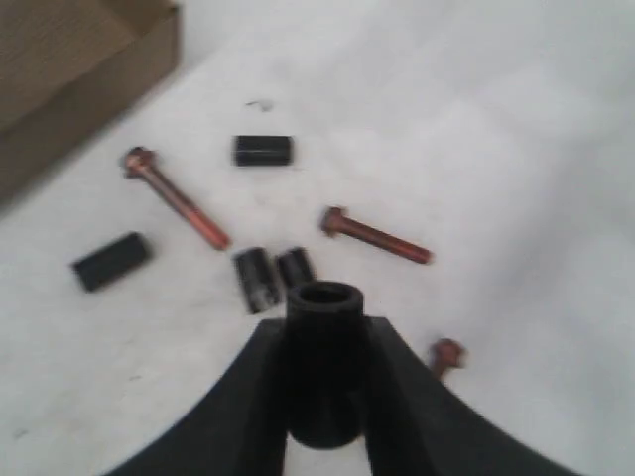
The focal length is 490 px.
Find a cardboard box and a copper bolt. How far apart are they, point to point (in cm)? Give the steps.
Cardboard box: pixel (77, 59), depth ≈ 30.7 cm
Copper bolt: pixel (140, 166), depth ≈ 30.3 cm
Difference in the image plane ≈ 7.8 cm
Depth difference = 30.7 - 30.3 = 0.4 cm
Distance = √(difference in the image plane² + depth difference²) = √(7.8² + 0.4²) = 7.8 cm
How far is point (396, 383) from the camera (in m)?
0.09
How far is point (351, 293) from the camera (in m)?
0.11
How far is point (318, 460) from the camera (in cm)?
27.1
